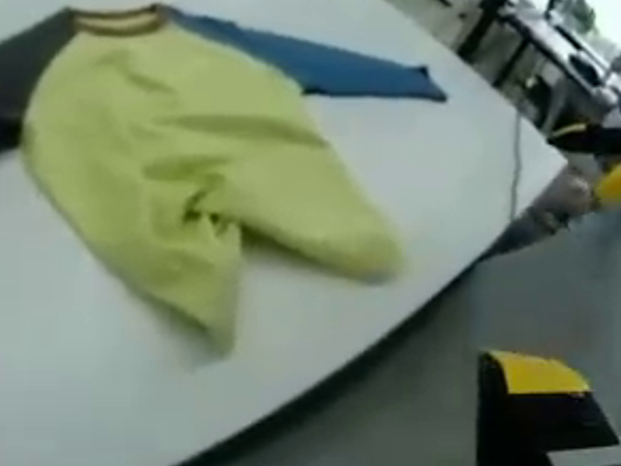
Which is nearer to us in this shot, the spot at pixel 288,324 or the spot at pixel 84,430?
A) the spot at pixel 84,430
B) the spot at pixel 288,324

A

i need the depth for the spot at pixel 496,156
A) 41.6 centimetres
B) 151.0 centimetres
C) 63.9 centimetres
D) 98.2 centimetres

C

From where this photo was taken, how far away is the spot at pixel 207,260?
A) 13.1 centimetres
B) 27.2 centimetres

B

How far is the spot at pixel 288,324 located from the spot at pixel 213,250?
A) 4.5 centimetres
B) 7.7 centimetres

B

Of the spot at pixel 213,250 and the spot at pixel 415,224, which is a longer way from the camera?
A) the spot at pixel 213,250
B) the spot at pixel 415,224

B

Estimate how far from the lens the spot at pixel 488,407 is.
A) 15.5 centimetres
B) 10.3 centimetres

B

How far is the spot at pixel 415,224 from the spot at pixel 488,407?
A) 17.7 centimetres
B) 35.2 centimetres

B

